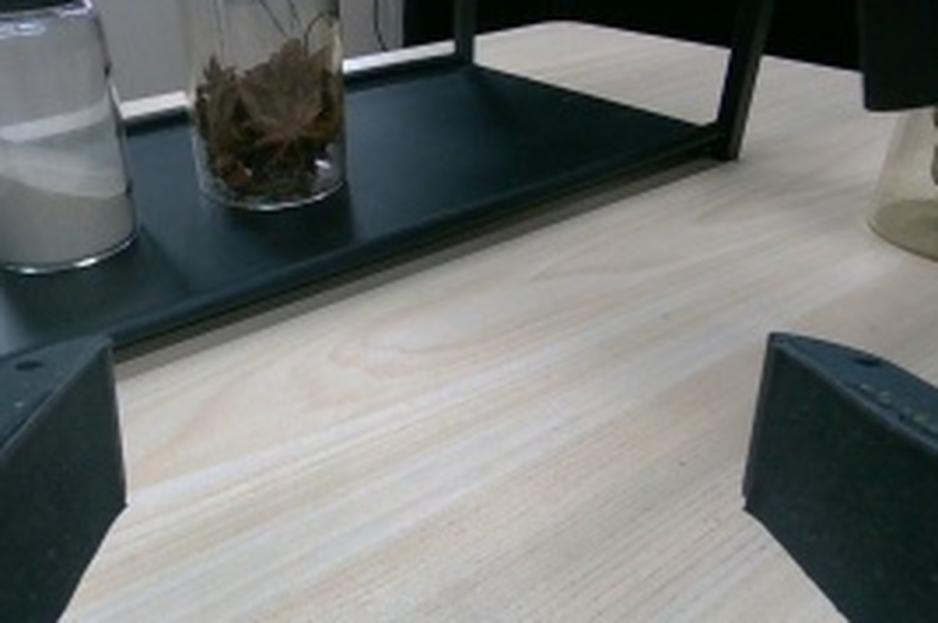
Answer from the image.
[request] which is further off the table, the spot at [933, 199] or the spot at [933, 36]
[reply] The spot at [933, 36].
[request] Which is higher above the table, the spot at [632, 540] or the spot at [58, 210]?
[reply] The spot at [58, 210].
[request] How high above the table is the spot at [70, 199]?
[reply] ~0.035m.
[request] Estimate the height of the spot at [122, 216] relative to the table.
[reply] ~0.021m.
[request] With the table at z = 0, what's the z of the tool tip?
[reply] ~0.066m.
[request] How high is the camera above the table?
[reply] ~0.132m.
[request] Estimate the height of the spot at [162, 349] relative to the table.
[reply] ~0.000m.
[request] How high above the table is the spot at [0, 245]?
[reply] ~0.020m.
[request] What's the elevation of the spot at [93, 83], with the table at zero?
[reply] ~0.069m.
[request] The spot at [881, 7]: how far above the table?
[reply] ~0.096m.
